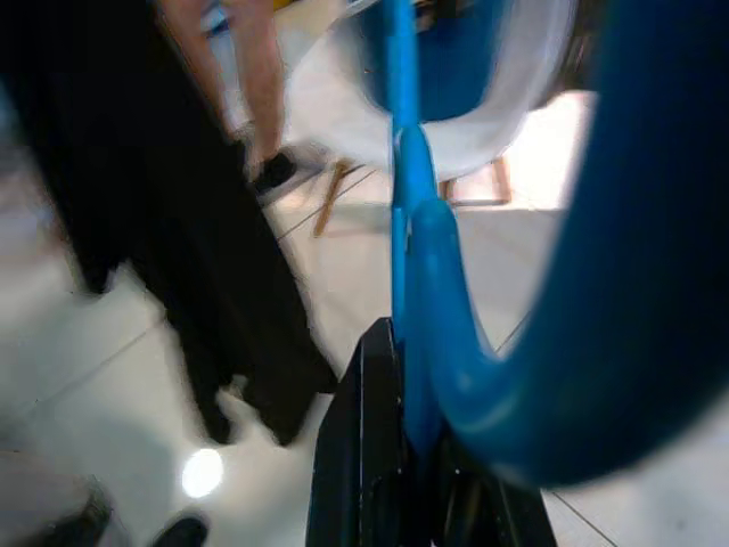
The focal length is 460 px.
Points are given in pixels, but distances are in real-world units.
The straight-line distance between the spot at x=261, y=465 and the spot at x=695, y=79 is 91.5 centimeters.
The straight-line distance between the spot at x=254, y=23 and the spot at x=537, y=397 is 97.3 centimeters.
The straight-line distance between the spot at x=649, y=199 and the spot at x=368, y=457 is 4.9 centimeters.
For the spot at x=649, y=199 versus the spot at x=368, y=457, the deeper object is the spot at x=368, y=457.
